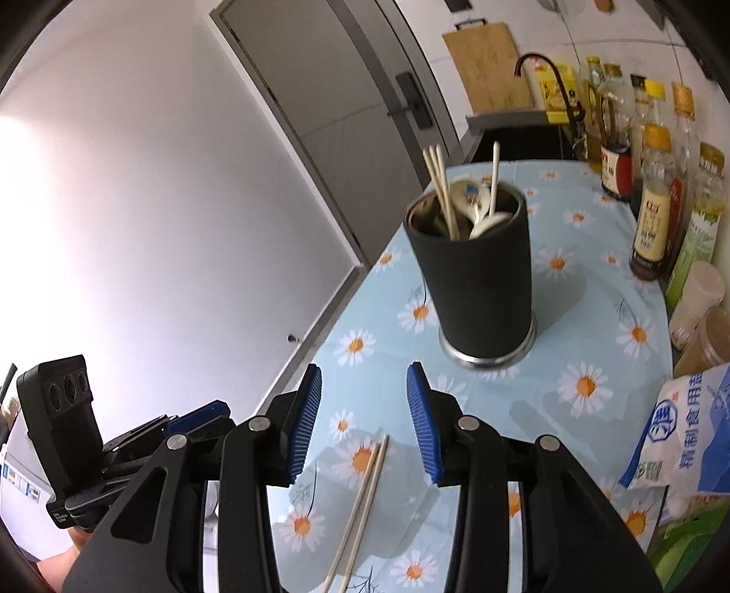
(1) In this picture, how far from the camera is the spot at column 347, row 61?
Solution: 36.1 inches.
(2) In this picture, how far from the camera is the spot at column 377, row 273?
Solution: 18.8 inches.
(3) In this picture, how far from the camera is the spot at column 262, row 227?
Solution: 57.1 inches.
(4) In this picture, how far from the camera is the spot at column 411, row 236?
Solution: 8.3 inches.
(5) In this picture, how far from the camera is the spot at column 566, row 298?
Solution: 10.9 inches.
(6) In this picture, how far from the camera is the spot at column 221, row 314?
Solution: 51.9 inches.
